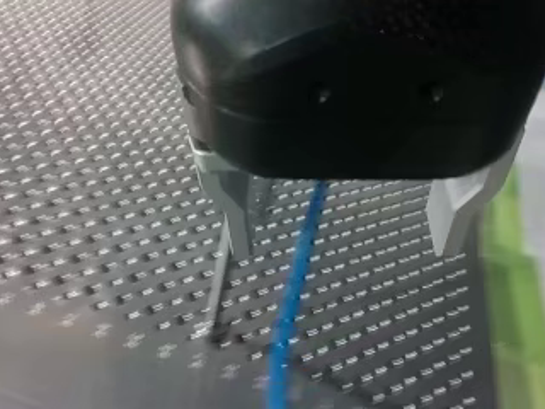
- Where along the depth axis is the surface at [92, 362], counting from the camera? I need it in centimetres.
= 29.9
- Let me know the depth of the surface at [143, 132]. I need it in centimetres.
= 47.5
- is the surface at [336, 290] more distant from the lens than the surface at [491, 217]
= no
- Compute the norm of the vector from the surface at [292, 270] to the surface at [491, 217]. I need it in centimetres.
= 22.6
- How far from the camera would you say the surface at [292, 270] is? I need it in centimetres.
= 38.3
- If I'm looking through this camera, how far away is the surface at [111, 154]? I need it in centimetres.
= 44.0
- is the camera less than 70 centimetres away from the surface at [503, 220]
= yes
